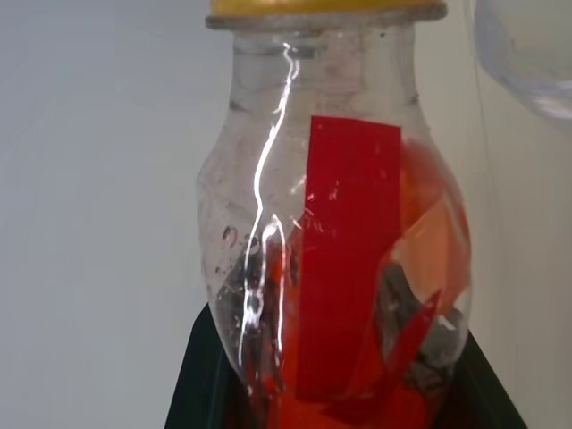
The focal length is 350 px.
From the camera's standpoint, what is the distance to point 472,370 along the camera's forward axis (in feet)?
0.217

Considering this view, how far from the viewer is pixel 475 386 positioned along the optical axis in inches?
2.49

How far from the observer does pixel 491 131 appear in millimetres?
285

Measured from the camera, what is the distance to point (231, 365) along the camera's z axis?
0.062m

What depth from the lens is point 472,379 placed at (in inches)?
2.54
